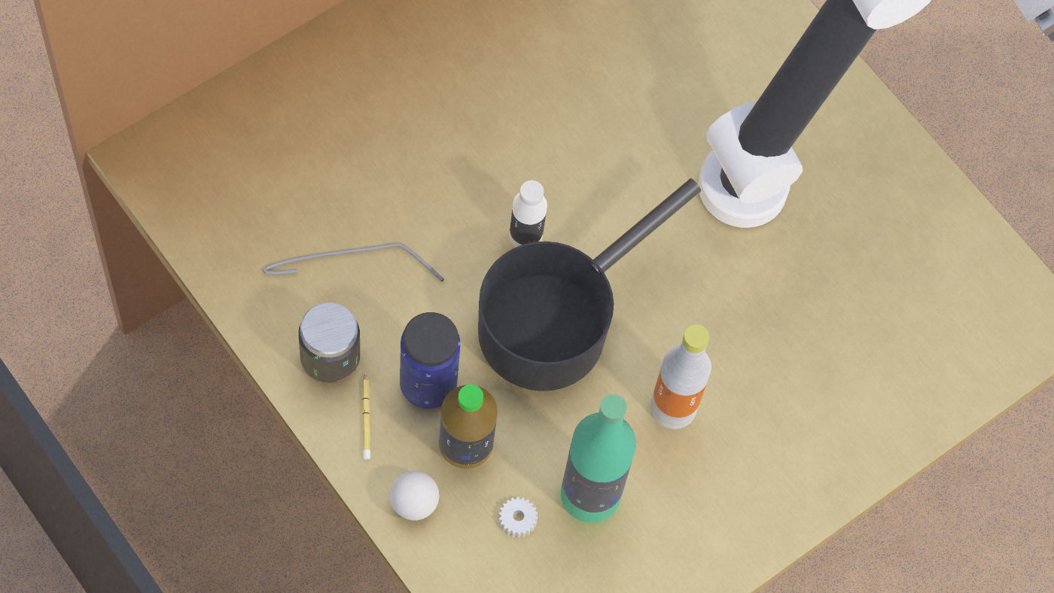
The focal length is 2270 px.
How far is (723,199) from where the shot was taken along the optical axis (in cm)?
299.5

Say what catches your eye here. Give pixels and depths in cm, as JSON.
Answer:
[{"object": "pot", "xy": [556, 305], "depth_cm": 295.1}, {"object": "bottle", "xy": [598, 462], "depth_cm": 265.7}]

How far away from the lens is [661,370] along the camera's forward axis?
9.165 ft

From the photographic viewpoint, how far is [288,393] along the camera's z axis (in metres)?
2.882

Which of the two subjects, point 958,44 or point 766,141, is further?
point 958,44

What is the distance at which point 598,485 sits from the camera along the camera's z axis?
271.0 centimetres

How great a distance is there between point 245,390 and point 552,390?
2.561 ft

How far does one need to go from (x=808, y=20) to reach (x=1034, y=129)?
2.624 feet

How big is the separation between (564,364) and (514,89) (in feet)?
1.486

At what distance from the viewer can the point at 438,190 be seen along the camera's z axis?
301.4 centimetres

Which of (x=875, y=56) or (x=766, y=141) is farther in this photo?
(x=875, y=56)

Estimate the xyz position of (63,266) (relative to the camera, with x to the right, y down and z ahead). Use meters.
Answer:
(-0.734, -0.048, 3.595)

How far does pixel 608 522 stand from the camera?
2.838 meters

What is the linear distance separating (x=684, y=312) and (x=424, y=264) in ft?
1.135

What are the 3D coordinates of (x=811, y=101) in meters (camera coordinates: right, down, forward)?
(0.351, -0.240, 2.794)

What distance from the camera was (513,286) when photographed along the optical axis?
116.49 inches

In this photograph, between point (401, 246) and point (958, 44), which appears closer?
point (401, 246)

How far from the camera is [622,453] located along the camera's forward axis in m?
2.656
